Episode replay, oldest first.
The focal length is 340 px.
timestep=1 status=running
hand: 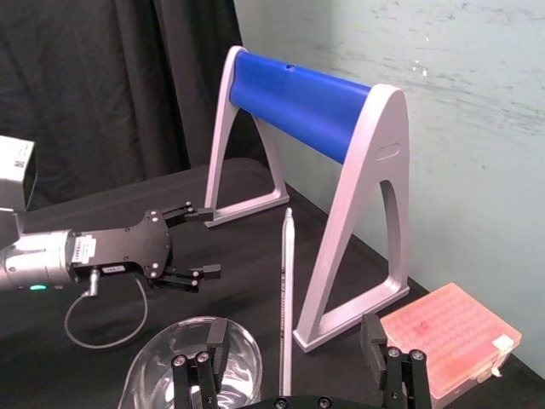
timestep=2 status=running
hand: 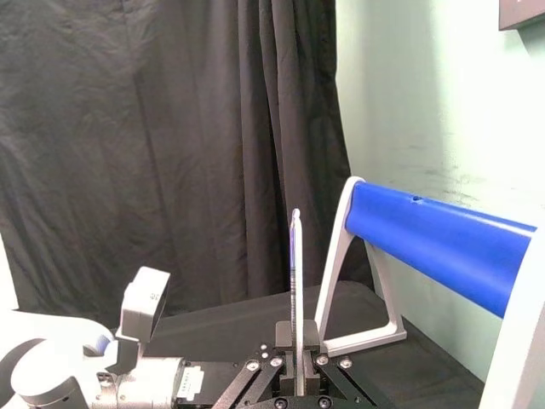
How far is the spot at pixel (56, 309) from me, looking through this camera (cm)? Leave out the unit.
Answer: 135.8
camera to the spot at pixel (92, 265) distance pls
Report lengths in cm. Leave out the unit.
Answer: 129.6
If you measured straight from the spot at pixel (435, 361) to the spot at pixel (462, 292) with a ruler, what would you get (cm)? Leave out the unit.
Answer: 27.4
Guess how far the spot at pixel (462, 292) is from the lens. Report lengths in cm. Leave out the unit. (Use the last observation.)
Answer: 27.8
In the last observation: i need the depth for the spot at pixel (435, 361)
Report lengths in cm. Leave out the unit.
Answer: 49.0
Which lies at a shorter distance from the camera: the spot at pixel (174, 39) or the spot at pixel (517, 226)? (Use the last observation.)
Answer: spot at pixel (517, 226)
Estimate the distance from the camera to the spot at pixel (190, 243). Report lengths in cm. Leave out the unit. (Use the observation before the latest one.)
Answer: 54.7
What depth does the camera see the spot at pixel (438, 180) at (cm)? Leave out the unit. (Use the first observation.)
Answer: 69.0
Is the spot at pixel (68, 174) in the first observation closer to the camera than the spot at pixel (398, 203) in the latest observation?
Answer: No.
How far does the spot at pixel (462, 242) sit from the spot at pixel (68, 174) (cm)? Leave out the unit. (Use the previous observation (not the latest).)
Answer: 121.6
